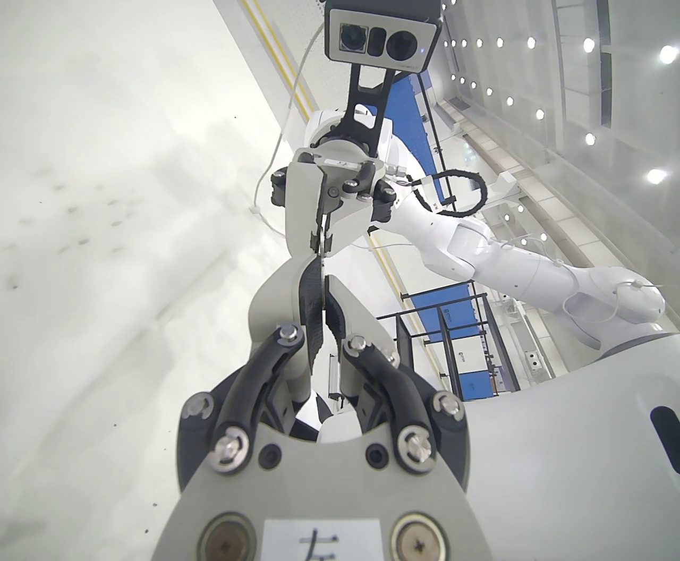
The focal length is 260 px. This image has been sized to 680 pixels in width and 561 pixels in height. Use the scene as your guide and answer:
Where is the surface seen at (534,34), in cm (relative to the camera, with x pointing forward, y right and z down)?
(411.9, 375.5, -452.9)

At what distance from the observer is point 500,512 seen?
0.929 feet

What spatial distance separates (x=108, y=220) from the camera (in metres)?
0.195

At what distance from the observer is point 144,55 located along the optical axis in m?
0.256

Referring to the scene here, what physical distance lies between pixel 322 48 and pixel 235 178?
109.09 inches

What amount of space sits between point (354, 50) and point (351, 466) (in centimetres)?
21.2

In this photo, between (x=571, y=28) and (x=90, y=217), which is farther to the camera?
(x=571, y=28)

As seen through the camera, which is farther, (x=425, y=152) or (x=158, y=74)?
(x=425, y=152)

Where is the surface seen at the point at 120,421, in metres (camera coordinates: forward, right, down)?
(0.176, -0.153, 0.103)

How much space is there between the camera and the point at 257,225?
38.1 cm

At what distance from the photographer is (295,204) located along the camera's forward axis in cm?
15.7

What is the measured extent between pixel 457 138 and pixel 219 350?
7.694m

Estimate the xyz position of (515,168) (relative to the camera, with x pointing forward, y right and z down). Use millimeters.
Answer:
(5374, 4061, -2457)

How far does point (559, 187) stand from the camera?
15.654 ft

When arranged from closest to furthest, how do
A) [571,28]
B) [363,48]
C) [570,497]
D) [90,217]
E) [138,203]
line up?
[363,48] → [90,217] → [138,203] → [570,497] → [571,28]

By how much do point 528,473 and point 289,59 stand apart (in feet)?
10.588

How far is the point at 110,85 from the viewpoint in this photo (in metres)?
0.216

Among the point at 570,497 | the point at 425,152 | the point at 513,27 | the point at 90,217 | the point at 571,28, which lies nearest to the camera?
the point at 90,217

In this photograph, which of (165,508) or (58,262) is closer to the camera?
(58,262)

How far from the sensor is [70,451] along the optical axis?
0.145 metres

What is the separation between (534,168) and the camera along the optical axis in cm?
519.7

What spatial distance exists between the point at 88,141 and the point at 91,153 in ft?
0.035

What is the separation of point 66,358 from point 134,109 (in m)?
0.235
